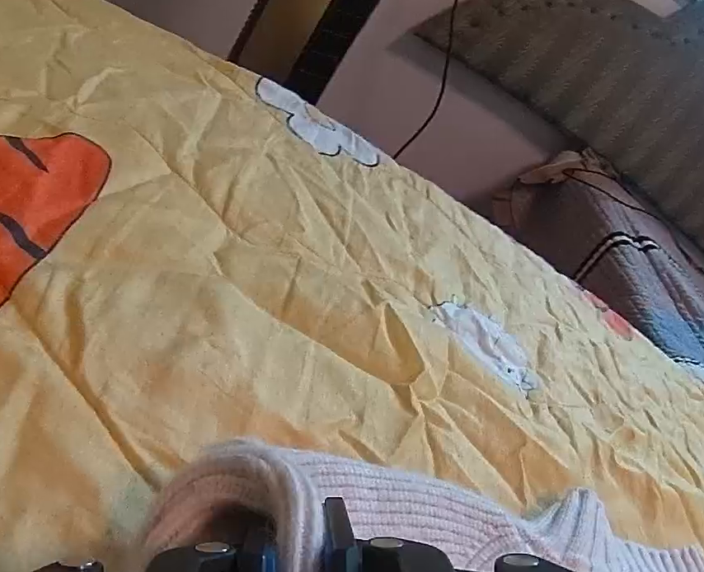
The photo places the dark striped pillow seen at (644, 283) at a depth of 81.3 cm.
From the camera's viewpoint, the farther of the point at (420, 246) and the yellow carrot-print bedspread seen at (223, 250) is the point at (420, 246).
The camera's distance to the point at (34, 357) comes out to 16.5 cm.
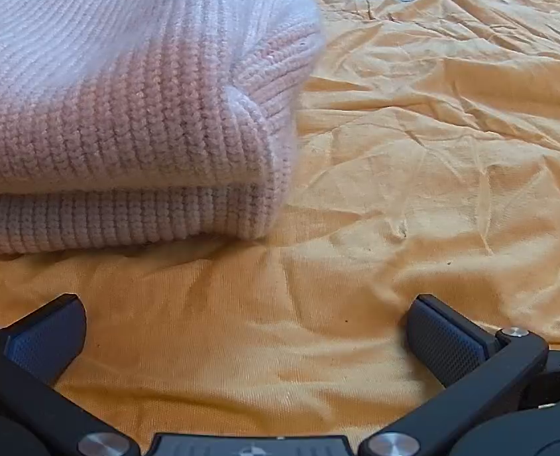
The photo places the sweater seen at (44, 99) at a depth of 11.7 cm.
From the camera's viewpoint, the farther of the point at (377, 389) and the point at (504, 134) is the point at (504, 134).
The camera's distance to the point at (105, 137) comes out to 11.5 cm.
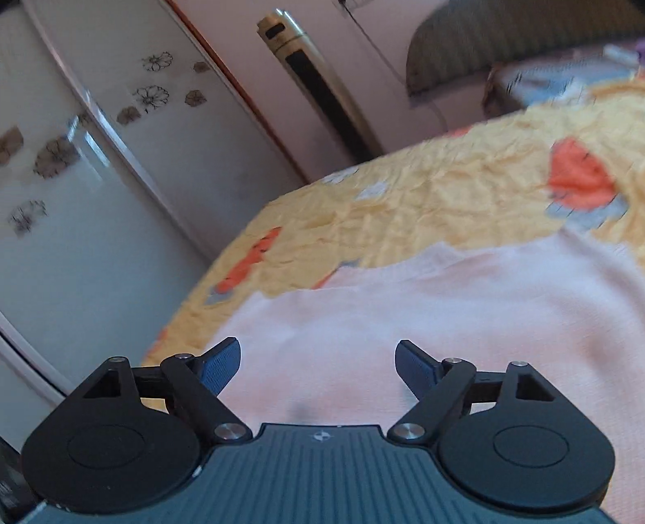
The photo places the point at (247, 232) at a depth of 76.4 cm.
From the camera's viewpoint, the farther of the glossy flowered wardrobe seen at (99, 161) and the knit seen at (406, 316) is the glossy flowered wardrobe.
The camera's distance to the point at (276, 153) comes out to 150.3 cm.
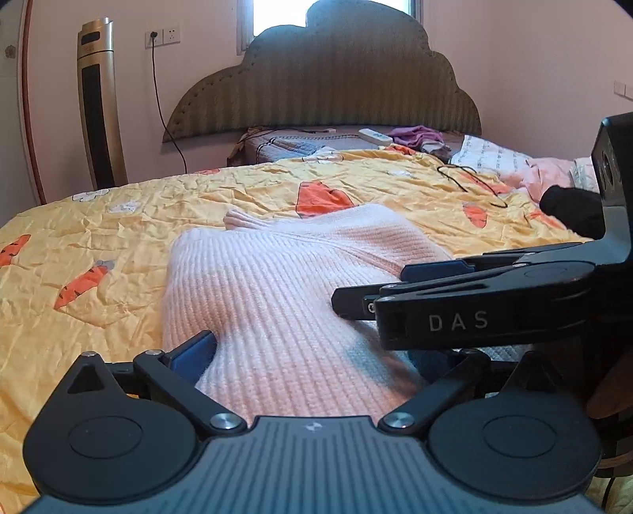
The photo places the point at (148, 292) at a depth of 25.6 cm.
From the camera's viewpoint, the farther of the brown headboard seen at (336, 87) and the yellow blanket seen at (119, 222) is the brown headboard.
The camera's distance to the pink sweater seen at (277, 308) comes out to 14.5 cm.
